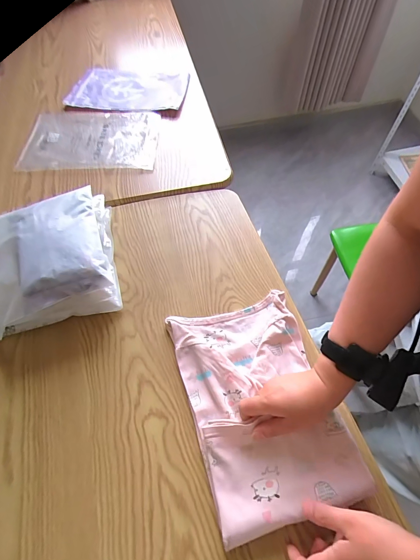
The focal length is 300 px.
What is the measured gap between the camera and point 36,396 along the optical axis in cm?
43.8

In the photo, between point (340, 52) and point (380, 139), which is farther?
point (380, 139)

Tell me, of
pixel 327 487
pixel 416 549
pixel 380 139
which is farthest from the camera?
pixel 380 139

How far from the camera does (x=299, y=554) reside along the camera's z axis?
327 mm

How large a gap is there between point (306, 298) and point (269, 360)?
0.96 m

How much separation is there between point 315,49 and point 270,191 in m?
0.77

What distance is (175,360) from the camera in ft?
1.50

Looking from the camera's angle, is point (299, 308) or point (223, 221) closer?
point (223, 221)

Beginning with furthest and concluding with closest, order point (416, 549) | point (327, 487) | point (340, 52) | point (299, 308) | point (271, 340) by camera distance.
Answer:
point (340, 52) → point (299, 308) → point (271, 340) → point (327, 487) → point (416, 549)

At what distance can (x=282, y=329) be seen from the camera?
45.6cm

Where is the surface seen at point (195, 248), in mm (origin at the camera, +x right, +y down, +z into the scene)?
(-27, -60, 563)

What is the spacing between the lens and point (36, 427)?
416mm

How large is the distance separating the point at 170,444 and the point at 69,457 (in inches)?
5.31

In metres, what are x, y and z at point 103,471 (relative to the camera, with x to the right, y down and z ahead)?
(-0.140, 0.252, 0.390)

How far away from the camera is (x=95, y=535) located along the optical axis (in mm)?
358

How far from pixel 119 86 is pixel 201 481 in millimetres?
946

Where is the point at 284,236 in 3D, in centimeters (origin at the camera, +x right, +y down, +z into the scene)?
(39.0, -22.5, 153.8)

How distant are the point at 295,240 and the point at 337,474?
4.198ft

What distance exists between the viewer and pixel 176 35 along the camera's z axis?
0.98 m

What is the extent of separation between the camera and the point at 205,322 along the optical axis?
0.49 m

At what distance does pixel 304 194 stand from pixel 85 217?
4.708 feet

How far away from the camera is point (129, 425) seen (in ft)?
1.36

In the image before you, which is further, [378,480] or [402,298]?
[378,480]
